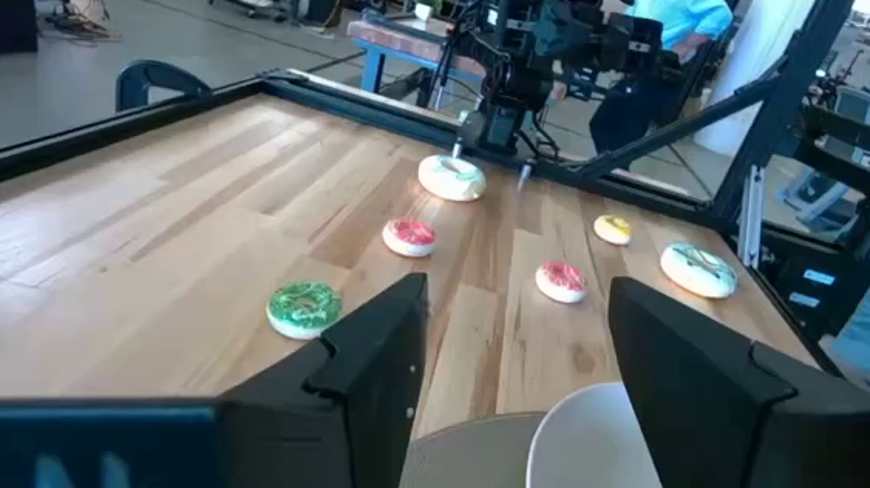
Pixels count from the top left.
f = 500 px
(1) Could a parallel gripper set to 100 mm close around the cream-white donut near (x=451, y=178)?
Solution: yes
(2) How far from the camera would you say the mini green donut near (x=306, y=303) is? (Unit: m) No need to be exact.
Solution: 0.33 m
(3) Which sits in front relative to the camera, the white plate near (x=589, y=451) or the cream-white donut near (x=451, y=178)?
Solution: the white plate
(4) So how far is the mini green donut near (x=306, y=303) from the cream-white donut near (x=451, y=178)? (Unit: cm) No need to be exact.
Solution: 30 cm
